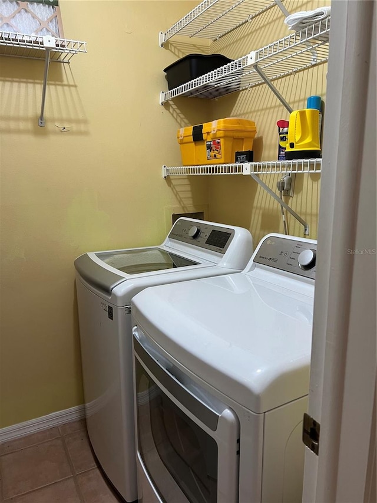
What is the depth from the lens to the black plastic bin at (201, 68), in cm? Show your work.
Edges: (168, 89), (233, 59)
Physical size parallel to the image plane ≈ 35.3 cm
Size in the image = √((233 − 168)² + (89 − 59)²) = 72 px
Focal length ≈ 370 px
Depth = focal length × physical size ÷ size in the image = 370 × 35.3 ÷ 72 = 181.4 cm
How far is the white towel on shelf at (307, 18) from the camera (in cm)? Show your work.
Edges: (286, 26), (330, 7)
Physical size parallel to the image plane ≈ 15.1 cm
Size in the image = √((330 − 286)² + (26 − 7)²) = 48 px
Depth = focal length × physical size ÷ size in the image = 370 × 15.1 ÷ 48 = 116.4 cm
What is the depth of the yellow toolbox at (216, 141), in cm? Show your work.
Edges: (178, 144), (256, 132)
Physical size parallel to the image plane ≈ 38.1 cm
Size in the image = √((256 − 178)² + (144 − 132)²) = 79 px
Depth = focal length × physical size ÷ size in the image = 370 × 38.1 ÷ 79 = 178.4 cm
